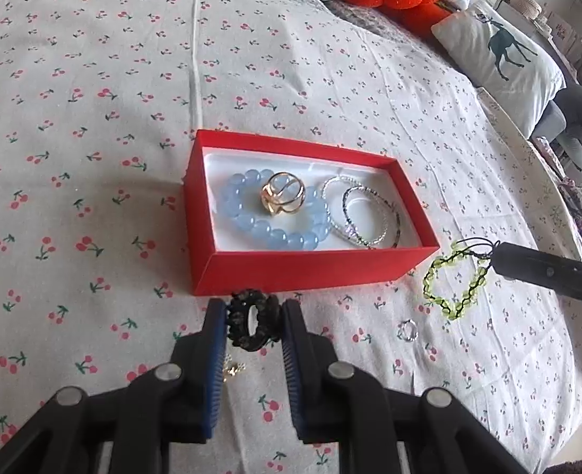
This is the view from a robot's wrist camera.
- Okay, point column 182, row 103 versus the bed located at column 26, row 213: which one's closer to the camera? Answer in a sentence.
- Out of point column 182, row 103 and the bed located at column 26, row 213, closest to the camera is the bed located at column 26, row 213.
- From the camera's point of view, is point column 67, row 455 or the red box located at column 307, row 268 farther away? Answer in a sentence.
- Looking at the red box located at column 307, row 268 and point column 67, row 455, the one further back is the red box located at column 307, row 268.
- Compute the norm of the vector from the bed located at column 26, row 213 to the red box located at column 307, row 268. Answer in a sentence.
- Going straight from the bed located at column 26, row 213 to the red box located at column 307, row 268 covers 19 centimetres.
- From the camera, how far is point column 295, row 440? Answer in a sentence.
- As far as I can tell, point column 295, row 440 is 17 centimetres from the camera.
